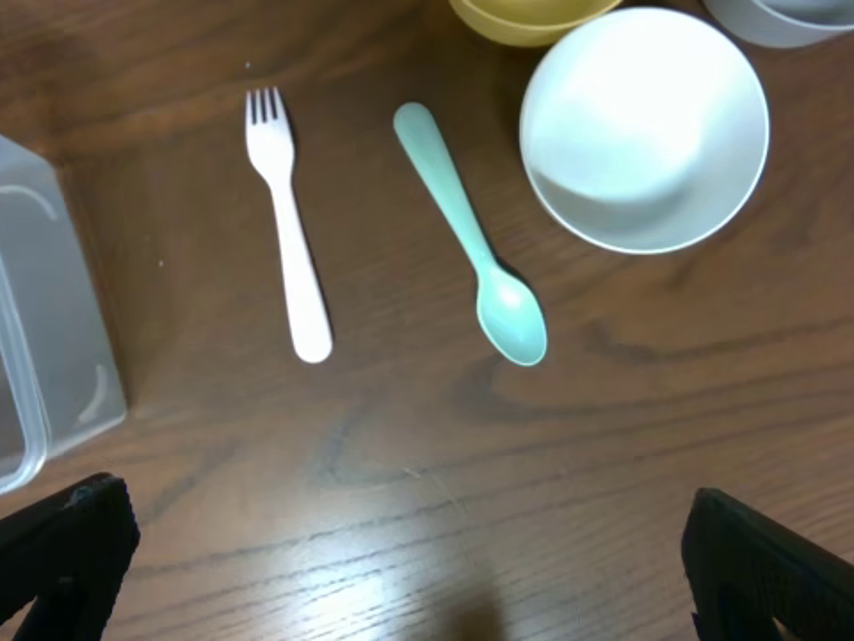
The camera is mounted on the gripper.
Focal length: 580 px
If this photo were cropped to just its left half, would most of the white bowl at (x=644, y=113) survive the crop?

no

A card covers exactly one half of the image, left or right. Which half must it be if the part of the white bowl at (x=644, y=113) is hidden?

right

